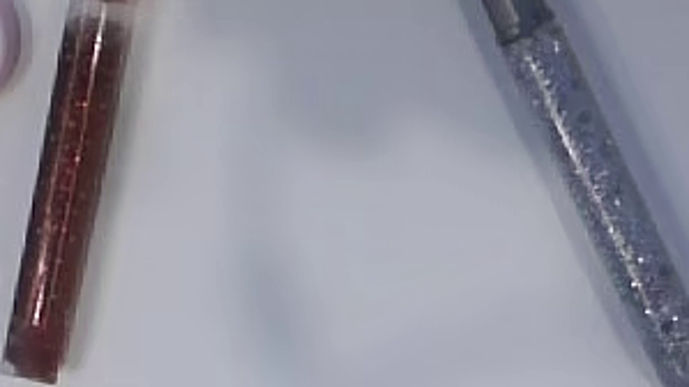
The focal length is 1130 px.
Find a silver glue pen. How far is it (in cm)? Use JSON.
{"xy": [632, 252], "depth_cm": 25.3}
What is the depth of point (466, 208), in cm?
26.9
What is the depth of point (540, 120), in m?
0.255
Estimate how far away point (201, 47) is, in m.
0.274
